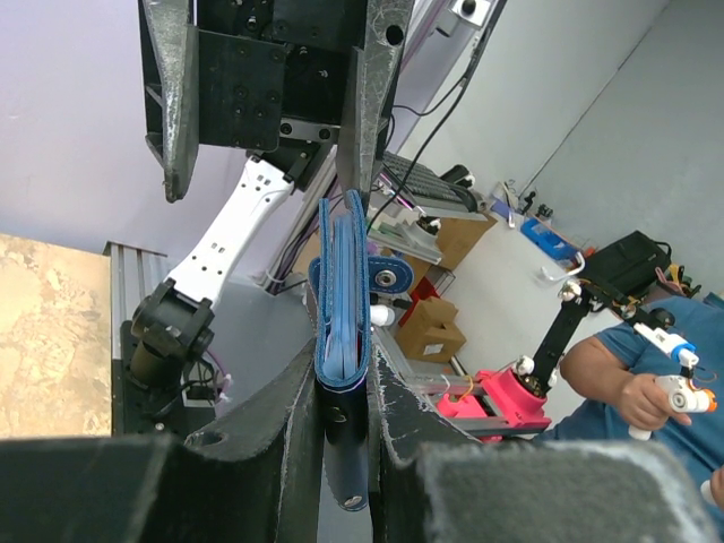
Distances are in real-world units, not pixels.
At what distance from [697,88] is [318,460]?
3.17m

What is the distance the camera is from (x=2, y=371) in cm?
48.5

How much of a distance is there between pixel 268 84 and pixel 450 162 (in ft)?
8.65

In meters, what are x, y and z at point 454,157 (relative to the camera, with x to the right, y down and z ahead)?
(0.518, -0.716, 2.687)

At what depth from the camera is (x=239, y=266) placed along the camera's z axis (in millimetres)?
884

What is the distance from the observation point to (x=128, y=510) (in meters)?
0.03

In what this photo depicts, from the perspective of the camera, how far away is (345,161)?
18.0 centimetres

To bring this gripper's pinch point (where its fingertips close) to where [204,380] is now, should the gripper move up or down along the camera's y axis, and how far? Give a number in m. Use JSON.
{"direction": "down", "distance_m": 0.123}

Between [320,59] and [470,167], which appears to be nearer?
[320,59]

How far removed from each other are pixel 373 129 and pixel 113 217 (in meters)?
0.70

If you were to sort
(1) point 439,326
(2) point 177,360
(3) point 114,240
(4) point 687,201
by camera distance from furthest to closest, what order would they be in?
(1) point 439,326
(4) point 687,201
(3) point 114,240
(2) point 177,360

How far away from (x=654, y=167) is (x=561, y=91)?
2.345 feet

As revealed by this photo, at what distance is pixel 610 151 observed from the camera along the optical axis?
2.73m

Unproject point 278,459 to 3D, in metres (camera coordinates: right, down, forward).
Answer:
(-0.012, 0.025, 0.060)

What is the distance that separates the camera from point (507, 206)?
9.767ft

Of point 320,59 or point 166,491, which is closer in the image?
point 166,491

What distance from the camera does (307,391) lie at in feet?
0.32

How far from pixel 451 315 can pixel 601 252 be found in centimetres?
100.2

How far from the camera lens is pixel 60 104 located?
0.60 m

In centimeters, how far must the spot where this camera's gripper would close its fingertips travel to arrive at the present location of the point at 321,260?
3.4

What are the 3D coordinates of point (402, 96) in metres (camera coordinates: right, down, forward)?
(0.059, -0.322, 0.794)

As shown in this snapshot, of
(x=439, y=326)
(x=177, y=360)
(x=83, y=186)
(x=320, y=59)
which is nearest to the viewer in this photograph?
(x=320, y=59)

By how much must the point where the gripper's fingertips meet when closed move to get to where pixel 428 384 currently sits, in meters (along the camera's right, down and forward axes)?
(0.131, 0.203, 0.771)

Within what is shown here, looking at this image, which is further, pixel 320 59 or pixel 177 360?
pixel 177 360

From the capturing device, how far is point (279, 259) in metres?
0.89

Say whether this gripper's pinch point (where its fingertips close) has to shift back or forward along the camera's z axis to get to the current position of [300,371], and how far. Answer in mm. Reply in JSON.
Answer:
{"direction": "back", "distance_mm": 38}

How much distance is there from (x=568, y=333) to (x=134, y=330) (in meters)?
0.86
